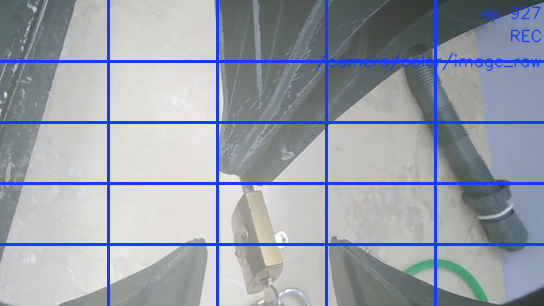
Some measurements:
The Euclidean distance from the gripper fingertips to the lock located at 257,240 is 2.6 cm.
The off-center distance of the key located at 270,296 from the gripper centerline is 0.1 cm right.
